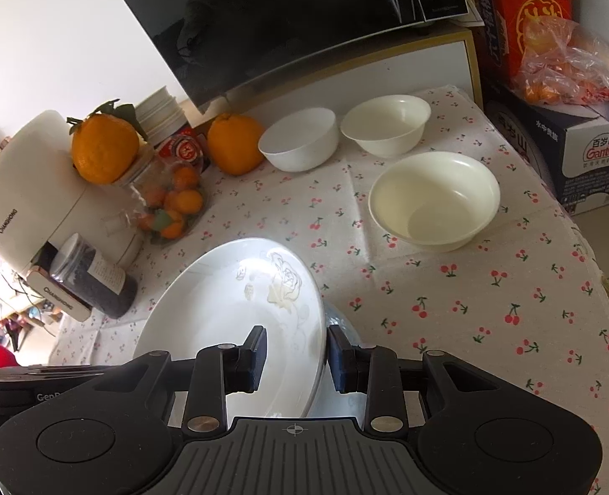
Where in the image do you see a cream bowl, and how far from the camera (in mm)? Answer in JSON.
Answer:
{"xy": [433, 202], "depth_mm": 293}

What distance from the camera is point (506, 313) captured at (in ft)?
0.650

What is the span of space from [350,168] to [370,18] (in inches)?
8.89

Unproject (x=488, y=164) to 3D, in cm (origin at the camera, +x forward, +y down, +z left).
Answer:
(29.1, -9.1, -20.1)

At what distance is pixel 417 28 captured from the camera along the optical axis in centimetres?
40.4

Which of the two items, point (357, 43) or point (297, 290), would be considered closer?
point (297, 290)

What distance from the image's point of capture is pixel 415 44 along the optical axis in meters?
0.403

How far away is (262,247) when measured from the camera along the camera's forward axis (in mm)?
187

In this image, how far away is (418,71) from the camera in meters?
0.437

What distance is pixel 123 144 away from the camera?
0.342 m

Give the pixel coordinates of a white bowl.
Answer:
(299, 137)

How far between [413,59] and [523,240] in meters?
0.358

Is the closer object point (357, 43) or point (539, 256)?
point (539, 256)

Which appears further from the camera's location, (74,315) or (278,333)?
(74,315)

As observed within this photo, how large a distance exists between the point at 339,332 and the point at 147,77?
22.15 inches

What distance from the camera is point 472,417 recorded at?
53mm

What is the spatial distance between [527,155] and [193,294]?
698mm

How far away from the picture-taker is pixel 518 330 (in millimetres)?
187

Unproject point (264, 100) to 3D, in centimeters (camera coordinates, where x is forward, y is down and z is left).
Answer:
(48.0, -24.5, 6.6)
